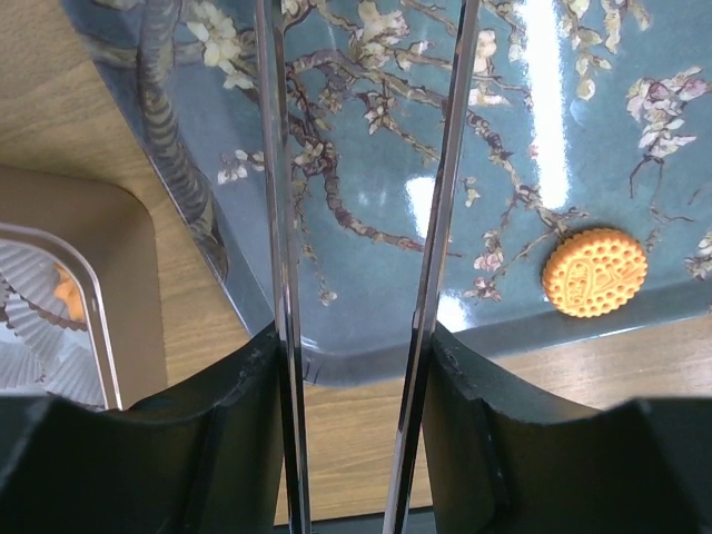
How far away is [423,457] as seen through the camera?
317 mm

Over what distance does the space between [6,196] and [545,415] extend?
0.222 m

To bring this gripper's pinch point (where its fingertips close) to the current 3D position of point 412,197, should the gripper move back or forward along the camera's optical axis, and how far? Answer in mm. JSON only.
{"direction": "forward", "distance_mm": 55}

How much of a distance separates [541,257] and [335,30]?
0.143m

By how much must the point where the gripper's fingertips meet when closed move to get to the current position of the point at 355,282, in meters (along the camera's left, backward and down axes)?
(0.000, -0.082, -0.012)

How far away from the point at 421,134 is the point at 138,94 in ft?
0.392

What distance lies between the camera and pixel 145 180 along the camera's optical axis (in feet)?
0.694

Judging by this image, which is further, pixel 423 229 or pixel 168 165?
pixel 423 229

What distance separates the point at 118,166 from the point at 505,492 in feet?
0.712

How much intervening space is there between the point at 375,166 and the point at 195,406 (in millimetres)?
146

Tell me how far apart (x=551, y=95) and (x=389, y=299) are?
123 mm

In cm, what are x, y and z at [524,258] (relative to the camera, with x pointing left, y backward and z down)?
(-8.3, -21.9, -0.6)

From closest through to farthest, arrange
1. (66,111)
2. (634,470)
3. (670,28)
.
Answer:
(634,470), (670,28), (66,111)

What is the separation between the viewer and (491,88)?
0.583 feet

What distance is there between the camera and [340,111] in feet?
0.607

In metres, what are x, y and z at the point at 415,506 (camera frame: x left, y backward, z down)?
(-0.045, -0.348, 0.191)

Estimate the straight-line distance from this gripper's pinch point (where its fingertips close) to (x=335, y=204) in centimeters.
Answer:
7.7

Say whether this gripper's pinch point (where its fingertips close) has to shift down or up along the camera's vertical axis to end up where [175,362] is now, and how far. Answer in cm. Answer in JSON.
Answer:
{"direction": "down", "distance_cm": 4.0}

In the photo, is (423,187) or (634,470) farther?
(423,187)

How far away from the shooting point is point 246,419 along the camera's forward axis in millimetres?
86

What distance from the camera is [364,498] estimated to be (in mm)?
344

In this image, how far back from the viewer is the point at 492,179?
7.79 inches

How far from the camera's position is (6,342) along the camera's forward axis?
10.44 inches

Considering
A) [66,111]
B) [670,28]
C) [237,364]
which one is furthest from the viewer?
[66,111]

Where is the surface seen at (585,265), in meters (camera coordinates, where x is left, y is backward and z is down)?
(-0.108, -0.207, -0.002)

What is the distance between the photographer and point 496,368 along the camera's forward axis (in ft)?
0.314

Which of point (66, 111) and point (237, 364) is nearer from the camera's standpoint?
point (237, 364)
